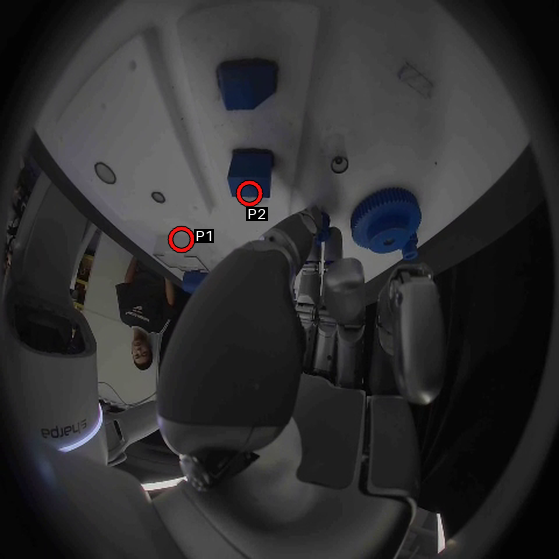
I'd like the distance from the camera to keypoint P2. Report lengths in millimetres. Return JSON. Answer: {"result_mm": 78}
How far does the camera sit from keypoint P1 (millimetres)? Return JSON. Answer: {"result_mm": 161}
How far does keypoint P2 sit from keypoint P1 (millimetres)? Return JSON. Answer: {"result_mm": 133}
